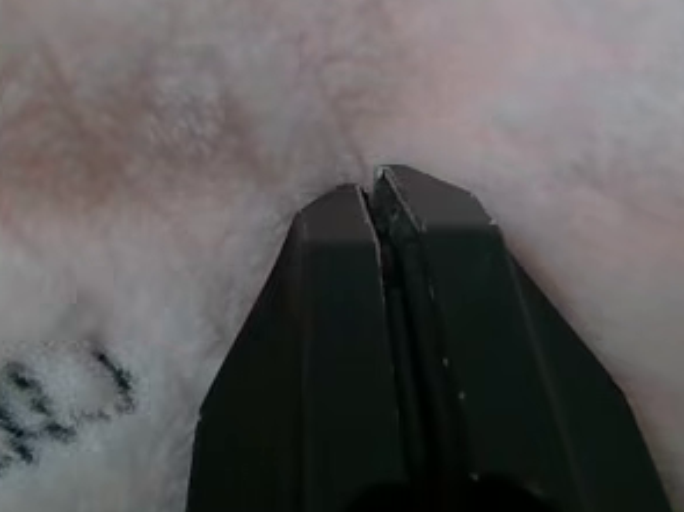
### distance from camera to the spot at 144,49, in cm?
9 centimeters.

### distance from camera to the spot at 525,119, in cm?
9 centimeters.

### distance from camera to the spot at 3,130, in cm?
8 centimeters.

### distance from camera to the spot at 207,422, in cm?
6 centimeters.

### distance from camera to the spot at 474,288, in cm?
7 centimeters.

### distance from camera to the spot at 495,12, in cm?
10 centimeters.

